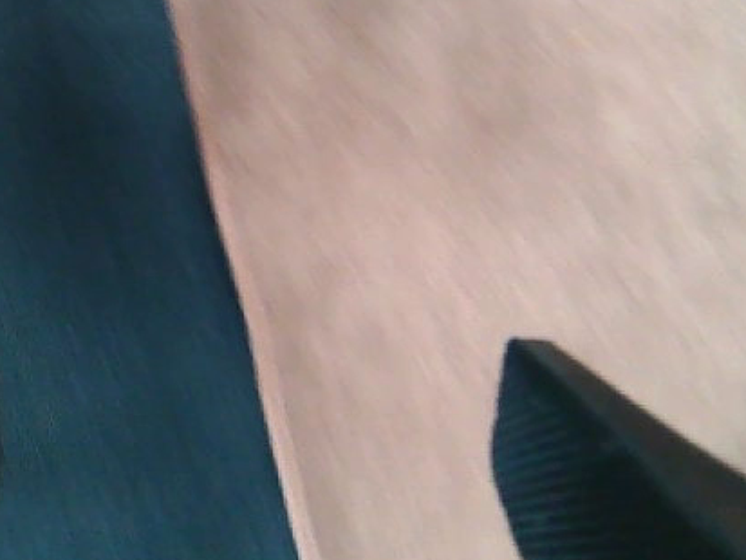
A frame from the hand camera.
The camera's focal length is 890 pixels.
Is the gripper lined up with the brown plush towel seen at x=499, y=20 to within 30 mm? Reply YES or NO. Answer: NO
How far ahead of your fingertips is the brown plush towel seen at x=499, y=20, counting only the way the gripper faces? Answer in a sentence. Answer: In the gripper's forward direction, the gap from the tips to the brown plush towel seen at x=499, y=20 measures 0.113 m.
